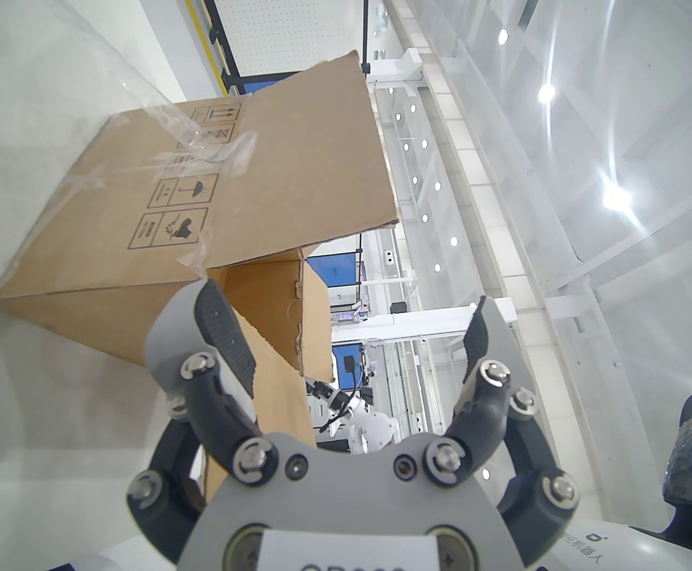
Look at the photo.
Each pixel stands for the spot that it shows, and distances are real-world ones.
Pixel (x=423, y=331) lies at a distance from pixel (x=92, y=410) of about 23.3 ft.
Pixel (x=563, y=418) sits deeper in the scene than pixel (x=317, y=40), by 12.5 ft.
From the look of it, pixel (x=564, y=336) is 20.2 ft from the camera.
The scene depth at pixel (x=117, y=434) is 0.8 ft.
Between pixel (x=92, y=410) and pixel (x=571, y=404), the one lying at greater depth is pixel (x=571, y=404).
The distance between the lens and pixel (x=423, y=331) is 22.7 ft.
The segment joining pixel (x=317, y=40) and pixel (x=117, y=434) has a length of 8.2 ft.
